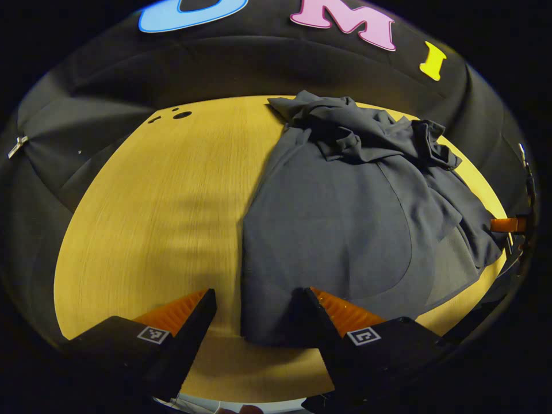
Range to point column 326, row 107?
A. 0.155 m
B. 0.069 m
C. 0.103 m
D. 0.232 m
D

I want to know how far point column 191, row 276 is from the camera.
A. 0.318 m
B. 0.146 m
B

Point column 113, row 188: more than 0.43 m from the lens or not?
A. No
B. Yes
A

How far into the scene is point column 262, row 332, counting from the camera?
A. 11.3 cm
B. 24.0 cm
A

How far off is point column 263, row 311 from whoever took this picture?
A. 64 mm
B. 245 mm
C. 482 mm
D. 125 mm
D

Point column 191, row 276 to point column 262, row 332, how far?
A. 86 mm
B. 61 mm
A

